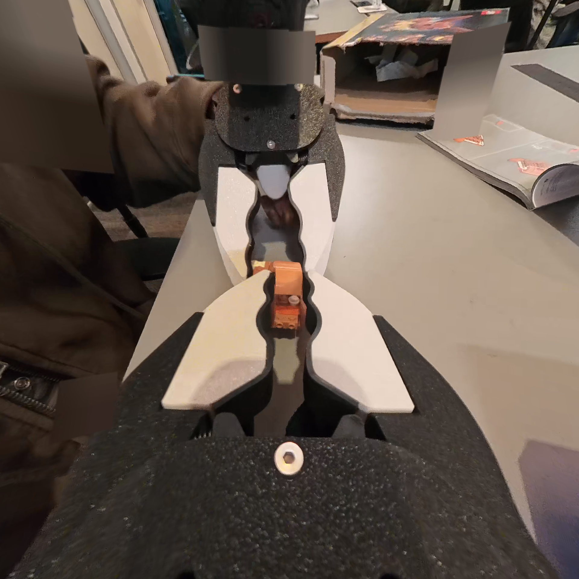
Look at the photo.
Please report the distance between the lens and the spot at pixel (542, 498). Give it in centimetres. Roughly 12.5 centimetres.
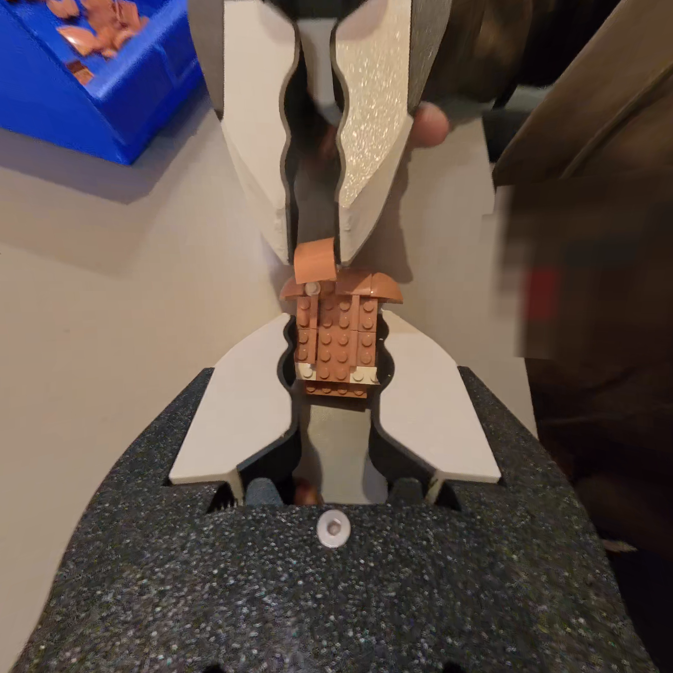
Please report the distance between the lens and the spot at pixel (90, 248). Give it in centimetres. Roughly 18.2 centimetres.
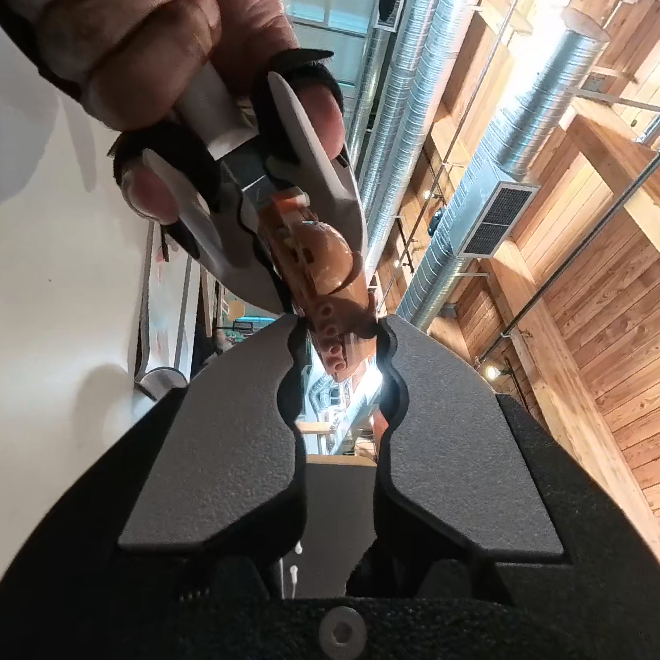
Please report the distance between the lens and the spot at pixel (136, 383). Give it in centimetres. Roughly 41.3 centimetres.
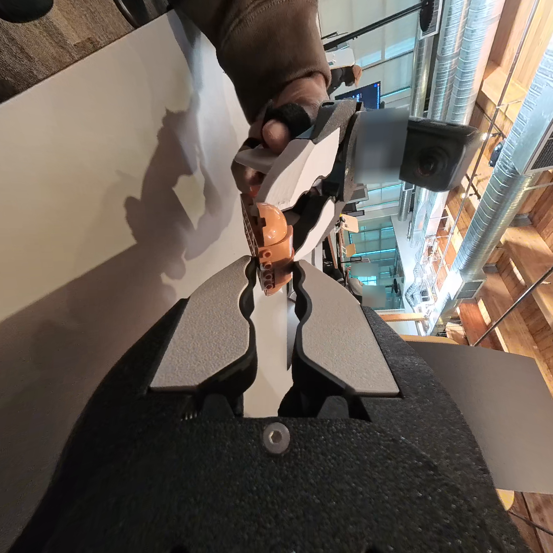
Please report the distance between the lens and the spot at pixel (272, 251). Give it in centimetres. Roughly 12.3 centimetres.
